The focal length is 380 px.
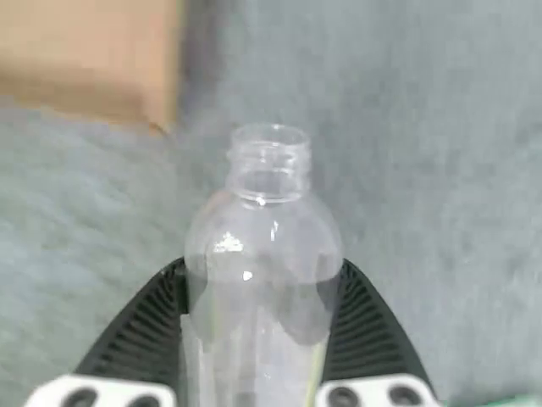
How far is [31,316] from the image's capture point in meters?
0.22

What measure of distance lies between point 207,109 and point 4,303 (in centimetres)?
16.2

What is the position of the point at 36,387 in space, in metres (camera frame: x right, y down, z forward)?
(-0.146, 0.110, 0.229)

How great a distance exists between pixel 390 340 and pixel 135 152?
181mm

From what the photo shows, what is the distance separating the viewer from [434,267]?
0.27 m

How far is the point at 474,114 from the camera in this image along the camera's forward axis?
10.06 inches

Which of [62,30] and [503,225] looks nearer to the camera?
[62,30]

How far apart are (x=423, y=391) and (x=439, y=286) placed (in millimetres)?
217

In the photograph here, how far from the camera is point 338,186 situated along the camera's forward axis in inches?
9.73

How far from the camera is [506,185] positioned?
27.0cm

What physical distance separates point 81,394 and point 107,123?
17.5cm

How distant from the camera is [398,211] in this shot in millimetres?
258

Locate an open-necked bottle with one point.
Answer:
[269, 170]

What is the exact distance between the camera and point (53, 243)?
0.22 m

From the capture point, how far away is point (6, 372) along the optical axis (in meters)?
0.22

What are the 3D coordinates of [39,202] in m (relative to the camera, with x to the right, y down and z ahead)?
(-0.135, -0.001, 0.216)
